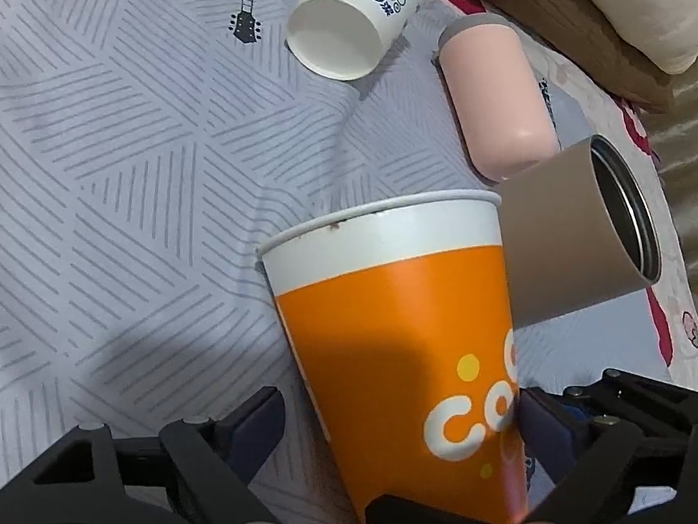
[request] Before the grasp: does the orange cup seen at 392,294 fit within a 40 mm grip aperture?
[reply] No.
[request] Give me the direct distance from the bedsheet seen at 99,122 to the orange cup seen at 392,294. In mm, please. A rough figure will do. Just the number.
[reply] 130
